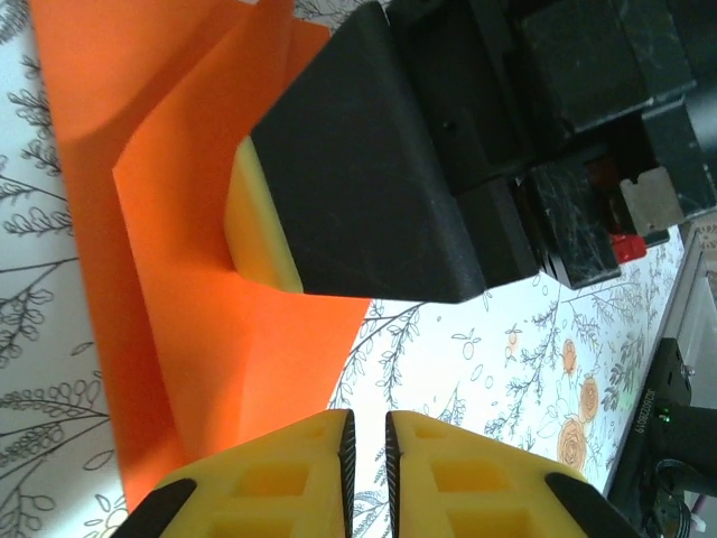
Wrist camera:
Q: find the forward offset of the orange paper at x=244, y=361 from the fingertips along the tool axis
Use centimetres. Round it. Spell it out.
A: three centimetres
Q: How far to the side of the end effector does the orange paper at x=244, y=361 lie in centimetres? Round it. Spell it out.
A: four centimetres left
